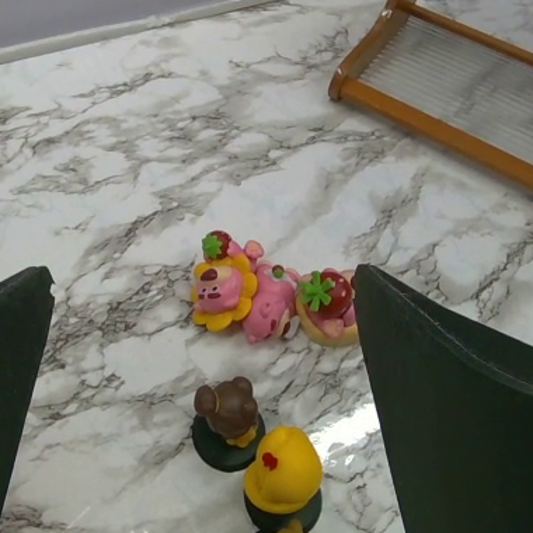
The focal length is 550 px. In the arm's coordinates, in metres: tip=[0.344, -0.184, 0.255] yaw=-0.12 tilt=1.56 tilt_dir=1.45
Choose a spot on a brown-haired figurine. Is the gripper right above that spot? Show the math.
Brown-haired figurine: pixel (227, 427)
Going straight down, the gripper lands at: (189, 485)
Offset right in the image ≈ 0.021 m
Offset up in the image ≈ 0.020 m
Image right, in the arm's axes = (cos(yaw), sin(yaw)) = (cos(-0.12), sin(-0.12)) = (0.993, -0.120)
Image up, in the arm's axes = (-sin(yaw), cos(yaw)) = (0.120, 0.993)
Move = offset right × image right + offset up × image up = 0.021 × (0.993, -0.120) + 0.020 × (0.120, 0.993) = (0.023, 0.017) m
Goal = tip + move = (0.344, -0.184) + (0.023, 0.017) = (0.367, -0.167) m
Length of the move = √(0.023² + 0.017²) = 0.029 m
Lined up (within 0.02 m)? 0.029 ≥ 0.02, so no
